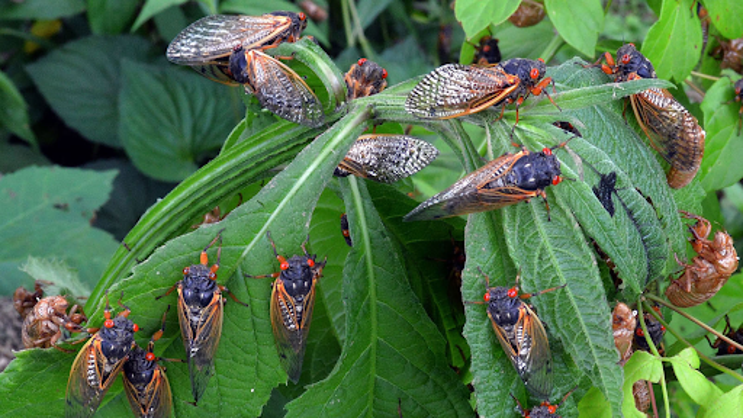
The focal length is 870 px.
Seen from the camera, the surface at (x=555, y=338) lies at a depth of 0.196 m.
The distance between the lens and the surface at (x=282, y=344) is 0.204 m.
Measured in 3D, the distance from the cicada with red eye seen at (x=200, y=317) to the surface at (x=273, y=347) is 0.020 m.
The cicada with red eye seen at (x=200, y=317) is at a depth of 0.192 m.
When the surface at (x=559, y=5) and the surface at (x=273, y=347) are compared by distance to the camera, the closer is the surface at (x=273, y=347).
